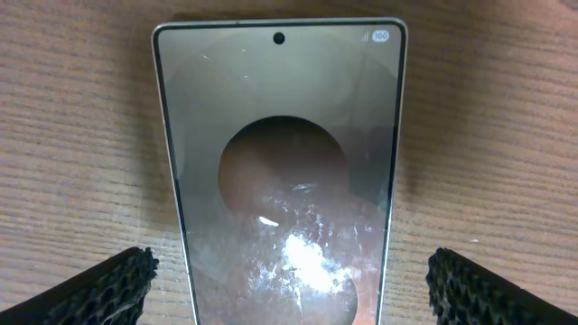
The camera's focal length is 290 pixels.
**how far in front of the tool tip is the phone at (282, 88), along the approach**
roughly 2.2 cm

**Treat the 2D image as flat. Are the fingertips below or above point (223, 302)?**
above

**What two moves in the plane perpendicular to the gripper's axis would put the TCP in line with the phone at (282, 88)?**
left by 0.2 cm, up by 5.3 cm

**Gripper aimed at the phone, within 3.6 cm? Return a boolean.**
false

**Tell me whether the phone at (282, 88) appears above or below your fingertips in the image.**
above

